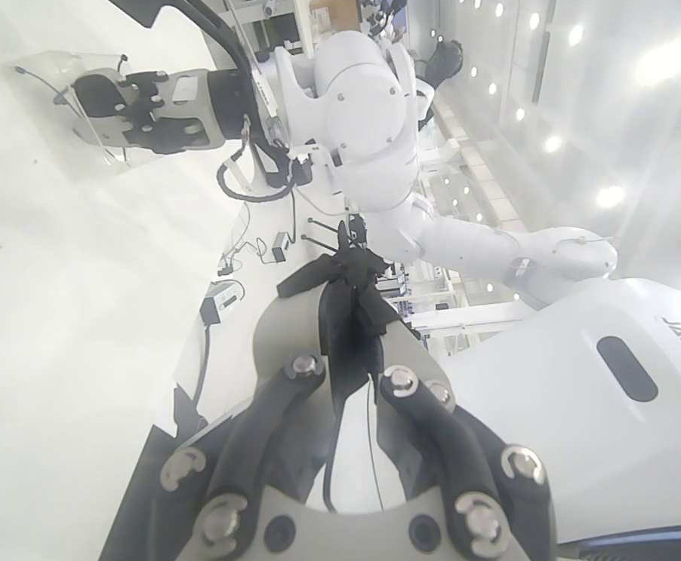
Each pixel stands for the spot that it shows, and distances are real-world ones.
The vector from the spot at pixel (x=384, y=136) to the spot at pixel (x=629, y=384) has a length of 0.32m.
The vector from the spot at pixel (x=498, y=29) to the spot at pixel (x=103, y=424) has a length of 6.97m.
The vector from the spot at pixel (x=644, y=87) to the spot at pixel (x=208, y=361) has a length of 4.95m.
Comparing the spot at pixel (x=498, y=29) and the spot at pixel (x=644, y=87), the more distant object is the spot at pixel (x=498, y=29).
